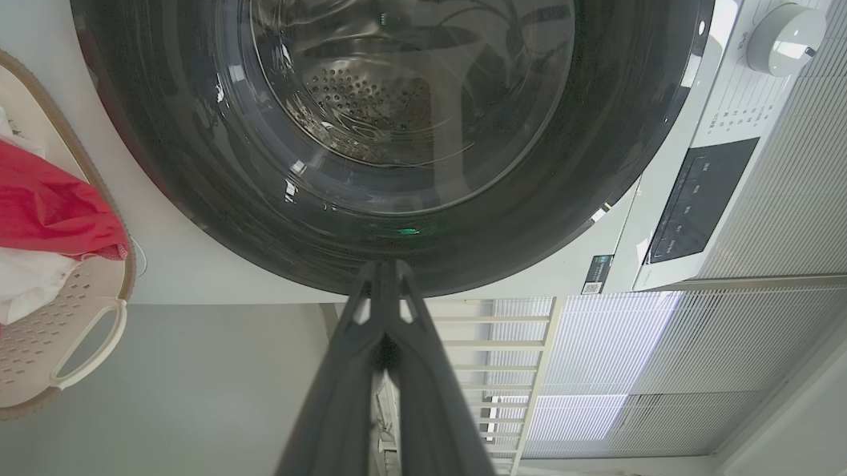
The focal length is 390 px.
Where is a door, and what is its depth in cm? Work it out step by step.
Location: (632, 135)
Edge pixels: (107, 112), (675, 112)
Apparent size = 675 − 107 = 568 px
Real size ≈ 48.6 cm
Depth = focal length × real size / apparent size = 390 × 48.6 / 568 = 33.4 cm
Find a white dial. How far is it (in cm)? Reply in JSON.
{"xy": [784, 41], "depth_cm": 30.1}
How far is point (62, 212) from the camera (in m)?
0.35
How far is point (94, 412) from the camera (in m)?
0.59
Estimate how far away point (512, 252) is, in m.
0.40
